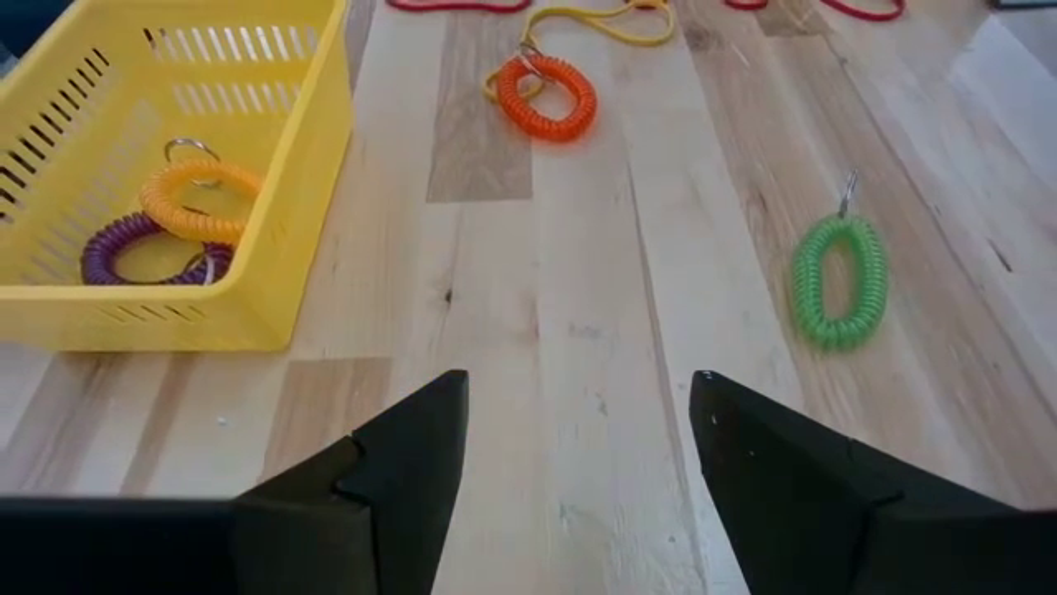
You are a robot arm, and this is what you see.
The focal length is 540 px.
Q: Once the picture is given a quarter turn to the left, is the green coil at (834,333) positioned lower or higher than the purple coil at (134,225)?
A: higher
Q: With y growing downward, would a filter keeping objects whose y is greater than the y of the green coil at (834,333) keep the orange coil at (559,131)?
A: no
Q: From the viewpoint of someone looking back toward the camera, is the green coil at (834,333) on their left or right?
A: left
Q: If the picture loses rows of pixels from its bottom, does the purple coil at (134,225) outlast the orange coil at (559,131)?
A: no
Q: Which way, right or left in the camera view, would the purple coil at (134,225) need to slide to close the horizontal gap with the orange coil at (559,131)?
A: right
